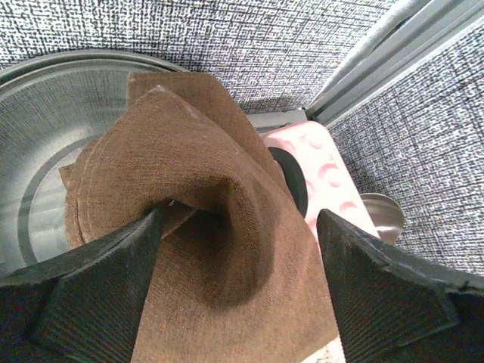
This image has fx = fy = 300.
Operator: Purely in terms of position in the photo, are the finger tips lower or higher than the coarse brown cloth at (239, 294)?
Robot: higher
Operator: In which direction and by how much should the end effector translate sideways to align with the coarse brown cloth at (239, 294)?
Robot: right by 0.3 cm
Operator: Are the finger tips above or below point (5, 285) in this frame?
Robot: above
